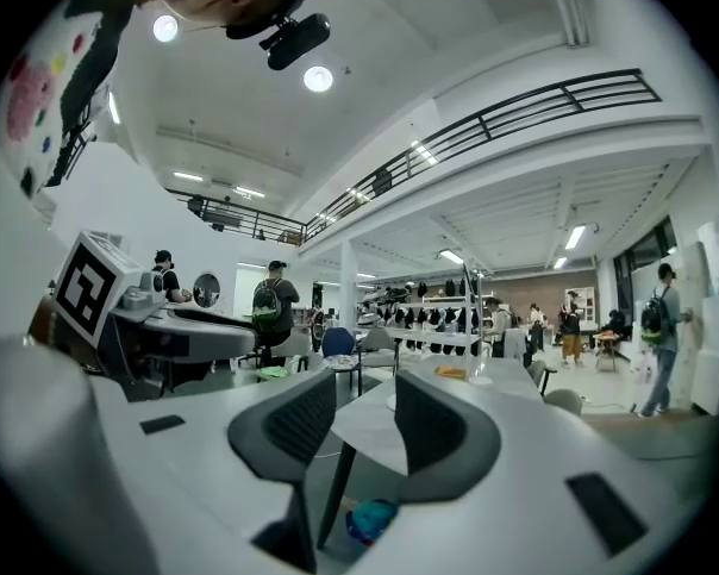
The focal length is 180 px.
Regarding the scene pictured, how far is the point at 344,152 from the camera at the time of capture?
157.08 inches

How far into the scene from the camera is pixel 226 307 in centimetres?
256.8

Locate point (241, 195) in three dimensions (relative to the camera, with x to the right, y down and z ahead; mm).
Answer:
(-4832, -3691, 6030)

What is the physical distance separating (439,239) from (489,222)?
1070mm

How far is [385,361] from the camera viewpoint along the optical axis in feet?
6.690

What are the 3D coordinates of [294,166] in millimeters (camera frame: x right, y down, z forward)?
(-2079, -3843, 4846)

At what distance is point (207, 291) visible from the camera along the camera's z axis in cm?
238.5

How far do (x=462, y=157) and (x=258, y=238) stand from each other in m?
4.921

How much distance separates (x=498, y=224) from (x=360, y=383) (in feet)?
11.189

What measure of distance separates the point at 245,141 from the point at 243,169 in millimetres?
1347

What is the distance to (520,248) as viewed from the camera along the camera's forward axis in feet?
10.998

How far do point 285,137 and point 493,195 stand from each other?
5.036 meters

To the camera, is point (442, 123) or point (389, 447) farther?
point (442, 123)

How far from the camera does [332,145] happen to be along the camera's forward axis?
12.825 ft

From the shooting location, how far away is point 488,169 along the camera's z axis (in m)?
1.414

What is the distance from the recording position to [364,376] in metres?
2.581

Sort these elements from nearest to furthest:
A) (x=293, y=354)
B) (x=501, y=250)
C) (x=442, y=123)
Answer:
1. (x=293, y=354)
2. (x=442, y=123)
3. (x=501, y=250)

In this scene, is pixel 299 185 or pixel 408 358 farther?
pixel 299 185

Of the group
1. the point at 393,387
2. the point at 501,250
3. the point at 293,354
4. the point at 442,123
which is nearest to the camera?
the point at 393,387

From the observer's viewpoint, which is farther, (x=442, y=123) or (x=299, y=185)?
(x=299, y=185)

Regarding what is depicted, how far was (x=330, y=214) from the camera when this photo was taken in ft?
14.180

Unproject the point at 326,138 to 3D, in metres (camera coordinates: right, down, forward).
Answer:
(-0.847, -3.762, 3.702)

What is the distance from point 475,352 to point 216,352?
2611mm
